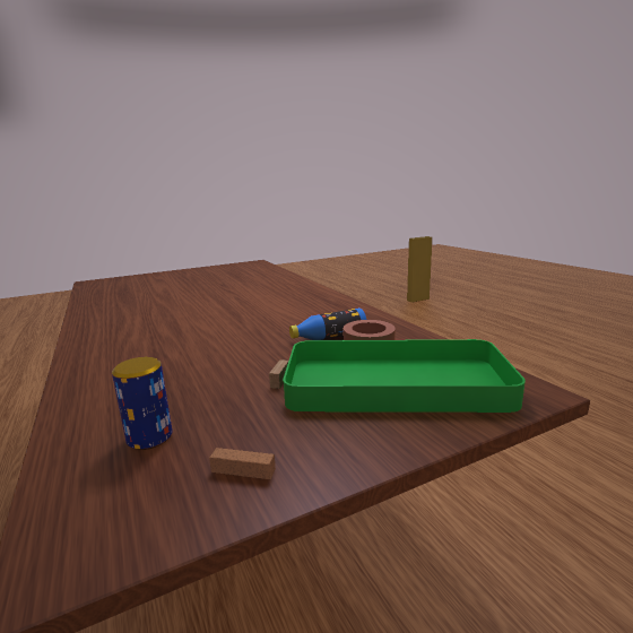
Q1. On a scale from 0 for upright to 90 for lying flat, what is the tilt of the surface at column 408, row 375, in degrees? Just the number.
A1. 90

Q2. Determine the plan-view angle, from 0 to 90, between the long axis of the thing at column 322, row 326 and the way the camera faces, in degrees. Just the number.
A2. 68

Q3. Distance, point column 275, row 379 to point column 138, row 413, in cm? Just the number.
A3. 25

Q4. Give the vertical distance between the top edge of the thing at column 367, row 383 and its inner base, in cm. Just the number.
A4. 4

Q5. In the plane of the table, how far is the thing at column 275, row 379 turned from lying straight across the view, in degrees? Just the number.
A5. 76

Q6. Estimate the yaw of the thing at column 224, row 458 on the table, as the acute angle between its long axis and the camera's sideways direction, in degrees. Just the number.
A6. 13

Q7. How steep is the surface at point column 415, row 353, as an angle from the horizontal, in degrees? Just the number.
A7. 90

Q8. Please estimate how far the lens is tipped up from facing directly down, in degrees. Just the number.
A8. 72

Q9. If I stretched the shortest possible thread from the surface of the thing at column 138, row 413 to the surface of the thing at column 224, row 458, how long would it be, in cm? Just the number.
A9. 10

